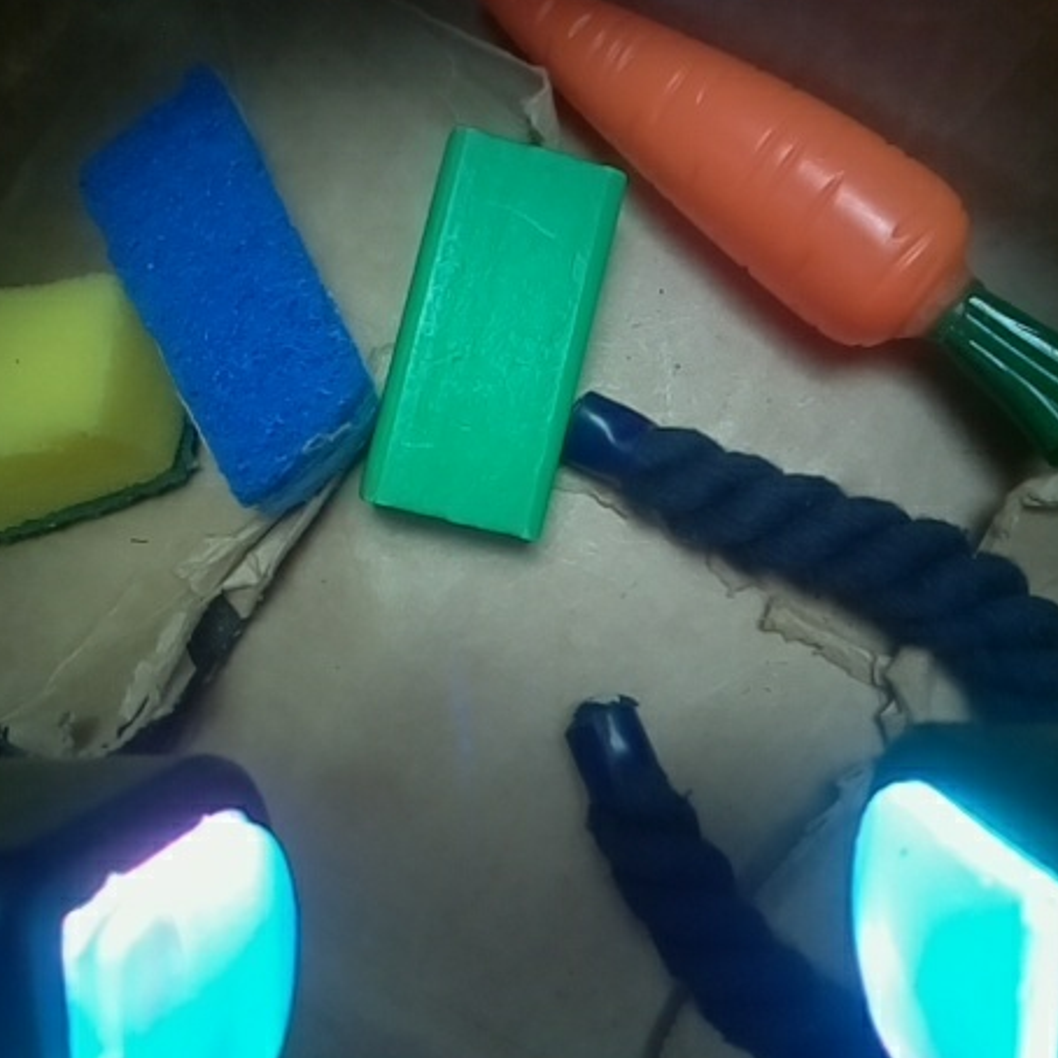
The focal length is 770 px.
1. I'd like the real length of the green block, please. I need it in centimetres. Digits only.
6.2
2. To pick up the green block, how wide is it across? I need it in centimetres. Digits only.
2.9
